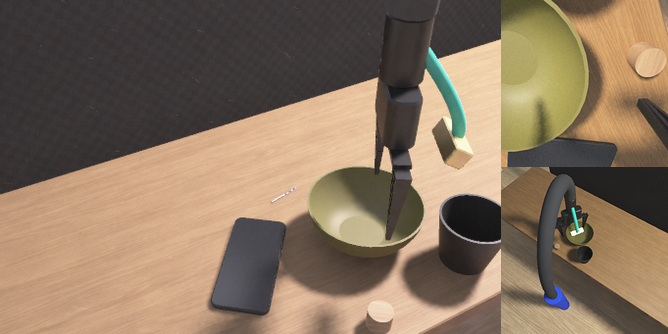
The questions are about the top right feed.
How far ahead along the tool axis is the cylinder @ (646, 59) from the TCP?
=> 7.9 cm
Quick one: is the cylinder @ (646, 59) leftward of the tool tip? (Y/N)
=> N
